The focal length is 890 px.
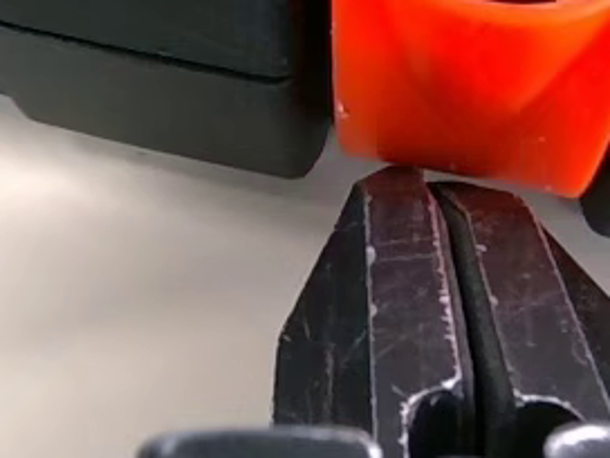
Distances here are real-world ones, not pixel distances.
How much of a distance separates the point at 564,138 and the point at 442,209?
0.014 metres

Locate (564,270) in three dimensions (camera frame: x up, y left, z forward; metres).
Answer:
(-0.003, -0.022, 0.074)

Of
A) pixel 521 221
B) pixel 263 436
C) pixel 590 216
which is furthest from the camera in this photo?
pixel 590 216

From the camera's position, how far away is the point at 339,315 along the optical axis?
0.226 feet

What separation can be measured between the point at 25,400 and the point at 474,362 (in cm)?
5.9

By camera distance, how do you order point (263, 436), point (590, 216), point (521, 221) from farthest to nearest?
point (590, 216) → point (521, 221) → point (263, 436)

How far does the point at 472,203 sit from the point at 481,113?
0.037 ft

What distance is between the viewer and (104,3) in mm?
86

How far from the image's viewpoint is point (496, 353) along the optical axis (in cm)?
6.6

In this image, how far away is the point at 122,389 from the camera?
10.3cm

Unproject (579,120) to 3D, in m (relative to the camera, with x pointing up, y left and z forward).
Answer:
(0.009, -0.023, 0.073)

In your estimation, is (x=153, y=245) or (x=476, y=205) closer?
(x=476, y=205)

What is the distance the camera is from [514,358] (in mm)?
64

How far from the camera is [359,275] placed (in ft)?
0.238

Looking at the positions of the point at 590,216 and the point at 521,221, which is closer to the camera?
the point at 521,221

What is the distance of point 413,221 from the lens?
79mm

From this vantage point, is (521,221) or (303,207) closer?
(521,221)

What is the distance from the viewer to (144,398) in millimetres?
102

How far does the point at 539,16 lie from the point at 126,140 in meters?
0.068

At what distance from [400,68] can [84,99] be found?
5.0 centimetres

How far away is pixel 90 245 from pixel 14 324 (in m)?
0.013

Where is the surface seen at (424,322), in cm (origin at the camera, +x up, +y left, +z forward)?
(-0.7, -0.9, 6.7)

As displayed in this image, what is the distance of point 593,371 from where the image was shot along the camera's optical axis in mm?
63
